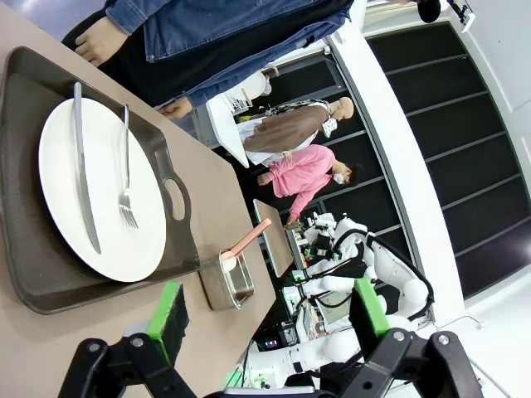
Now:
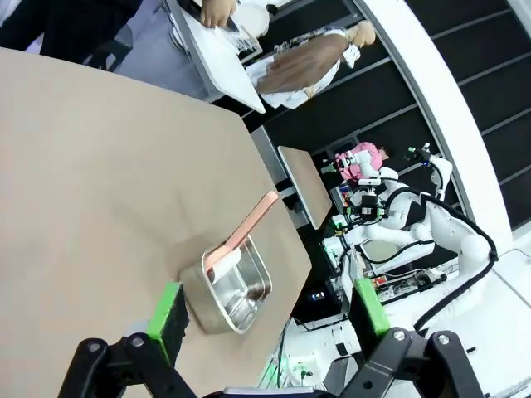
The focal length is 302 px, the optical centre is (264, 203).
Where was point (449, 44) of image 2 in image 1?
[422, 122]
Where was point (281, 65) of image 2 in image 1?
[267, 129]
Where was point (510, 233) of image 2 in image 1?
[462, 301]
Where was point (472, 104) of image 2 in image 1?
[436, 180]
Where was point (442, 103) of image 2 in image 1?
[407, 177]
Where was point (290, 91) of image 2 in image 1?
[271, 152]
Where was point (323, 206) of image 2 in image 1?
[286, 258]
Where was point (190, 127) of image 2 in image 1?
[204, 167]
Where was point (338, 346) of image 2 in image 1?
[294, 364]
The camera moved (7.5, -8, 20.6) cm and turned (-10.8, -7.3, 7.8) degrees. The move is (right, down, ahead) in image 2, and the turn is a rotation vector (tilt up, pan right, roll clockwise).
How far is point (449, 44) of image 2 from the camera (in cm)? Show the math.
Same point in image 1: (422, 122)
Lens distortion: too large to triangulate
Depth by eye ~ 349.3 cm
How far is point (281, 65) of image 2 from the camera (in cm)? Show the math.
Same point in image 1: (267, 129)
Lens distortion: too large to triangulate
Depth by eye ~ 175.6 cm
